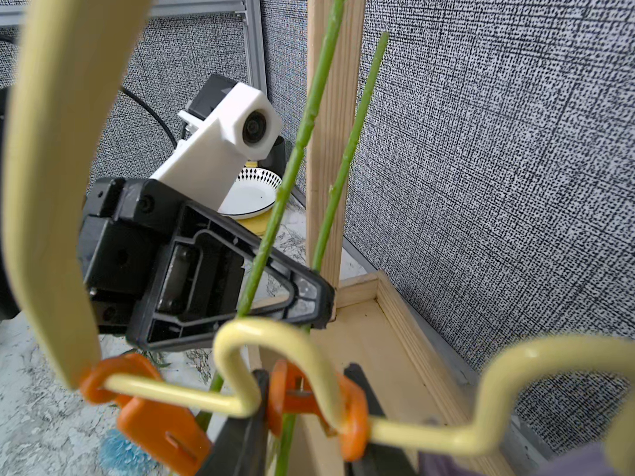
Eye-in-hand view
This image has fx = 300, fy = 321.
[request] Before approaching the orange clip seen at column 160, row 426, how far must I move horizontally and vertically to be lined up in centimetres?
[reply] 5.5 centimetres to the left and 2.6 centimetres down.
